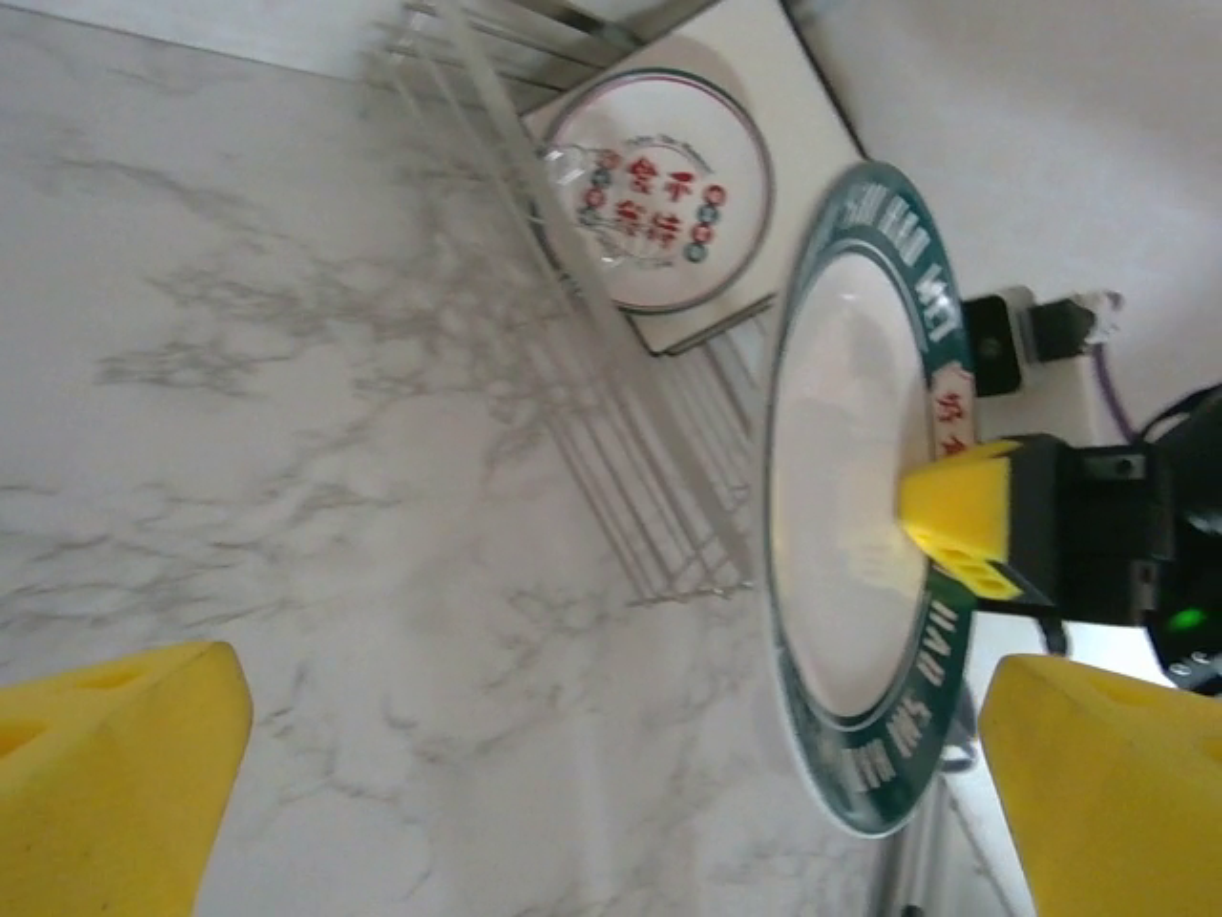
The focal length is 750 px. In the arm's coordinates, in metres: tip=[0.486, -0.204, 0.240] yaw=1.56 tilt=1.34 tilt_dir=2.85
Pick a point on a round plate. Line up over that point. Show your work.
Round plate: pixel (871, 400)
Spot straight below the gripper: (8, 885)
Error right in the image ≈ 0.112 m
Error up in the image ≈ 0.128 m
Image right, in the arm's axes = (cos(yaw), sin(yaw)) = (cos(1.56), sin(1.56)) = (0.011, 1.000)
Image up, in the arm's axes = (-sin(yaw), cos(yaw)) = (-1.000, 0.011)
Move = error right × image right + error up × image up = 0.112 × (0.011, 1.000) + 0.128 × (-1.000, 0.011) = (-0.127, 0.113) m
New position = tip + move = (0.486, -0.204) + (-0.127, 0.113) = (0.359, -0.091) m
Length of the move = √((-0.127)² + 0.113²) = 0.170 m
Lined up to begin with (within 0.02 m)? 0.170 ≥ 0.02, so no
